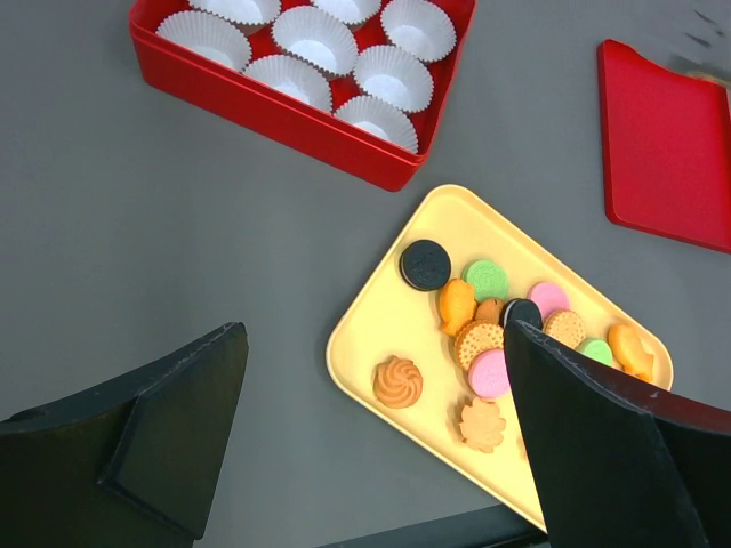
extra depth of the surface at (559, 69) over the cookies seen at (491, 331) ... 5.5 inches
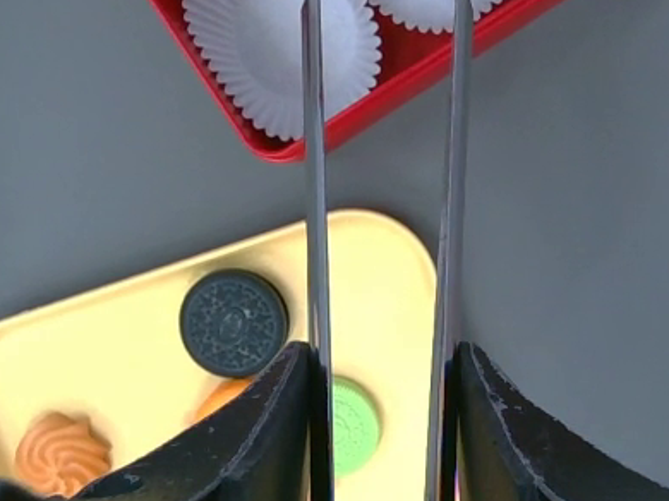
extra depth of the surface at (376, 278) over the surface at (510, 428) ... 7.6 inches
